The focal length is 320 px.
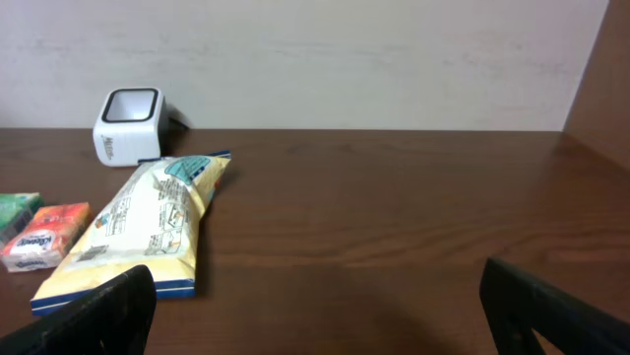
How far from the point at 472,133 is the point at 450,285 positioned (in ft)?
1.348

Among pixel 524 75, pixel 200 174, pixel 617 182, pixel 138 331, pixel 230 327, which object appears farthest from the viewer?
pixel 524 75

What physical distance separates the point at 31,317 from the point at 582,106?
0.857m

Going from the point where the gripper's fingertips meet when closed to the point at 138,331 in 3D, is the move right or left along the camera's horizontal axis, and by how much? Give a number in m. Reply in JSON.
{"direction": "left", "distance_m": 0.046}

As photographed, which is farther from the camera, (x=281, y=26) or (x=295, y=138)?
(x=295, y=138)

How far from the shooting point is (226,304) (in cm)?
27.9

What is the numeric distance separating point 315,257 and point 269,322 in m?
0.084

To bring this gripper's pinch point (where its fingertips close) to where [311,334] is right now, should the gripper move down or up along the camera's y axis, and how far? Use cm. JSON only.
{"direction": "down", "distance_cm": 9.2}

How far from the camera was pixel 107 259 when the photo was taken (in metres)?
0.281

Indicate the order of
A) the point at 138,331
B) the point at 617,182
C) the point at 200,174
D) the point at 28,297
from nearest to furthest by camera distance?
the point at 138,331
the point at 28,297
the point at 200,174
the point at 617,182

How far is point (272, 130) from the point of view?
0.606 metres

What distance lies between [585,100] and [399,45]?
37.4cm

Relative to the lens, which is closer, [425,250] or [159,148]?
[425,250]

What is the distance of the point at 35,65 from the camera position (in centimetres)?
53.5

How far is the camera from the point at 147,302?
88 millimetres

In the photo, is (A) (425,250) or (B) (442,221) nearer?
(A) (425,250)

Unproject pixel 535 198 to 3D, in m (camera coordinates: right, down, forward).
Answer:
(0.306, 0.031, 0.433)

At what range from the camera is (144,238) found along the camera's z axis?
0.298 meters

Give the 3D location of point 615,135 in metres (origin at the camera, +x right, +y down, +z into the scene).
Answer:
(0.520, -0.069, 0.542)

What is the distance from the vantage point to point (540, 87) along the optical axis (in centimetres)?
60.1

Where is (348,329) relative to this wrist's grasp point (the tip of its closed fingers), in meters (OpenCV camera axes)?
(0.030, 0.091, 0.166)

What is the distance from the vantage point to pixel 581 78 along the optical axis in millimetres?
596

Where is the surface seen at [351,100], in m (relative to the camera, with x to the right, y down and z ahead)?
(0.074, -0.141, 0.593)

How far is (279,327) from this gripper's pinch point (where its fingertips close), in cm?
19.0

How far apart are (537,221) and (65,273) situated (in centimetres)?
50.5

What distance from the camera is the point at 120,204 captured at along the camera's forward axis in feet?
1.079

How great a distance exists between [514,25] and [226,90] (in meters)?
0.512
